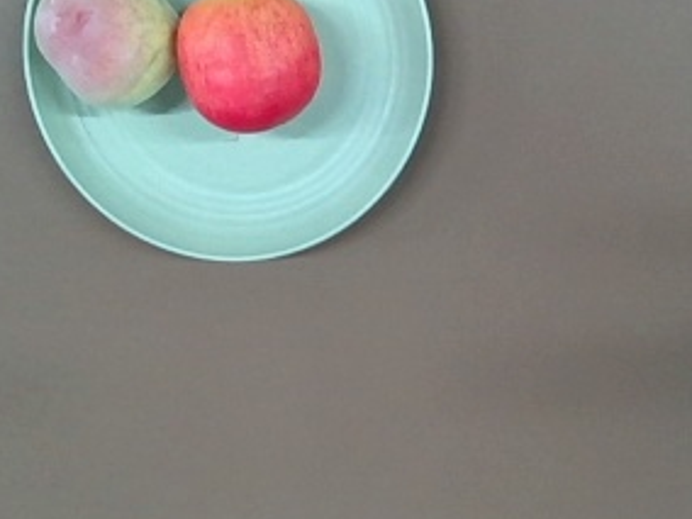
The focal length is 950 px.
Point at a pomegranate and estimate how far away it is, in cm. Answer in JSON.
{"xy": [247, 37], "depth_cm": 46.9}
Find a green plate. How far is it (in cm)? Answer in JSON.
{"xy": [203, 193], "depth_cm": 55.5}
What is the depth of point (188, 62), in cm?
47.8
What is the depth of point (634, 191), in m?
0.556
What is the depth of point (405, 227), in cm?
56.5
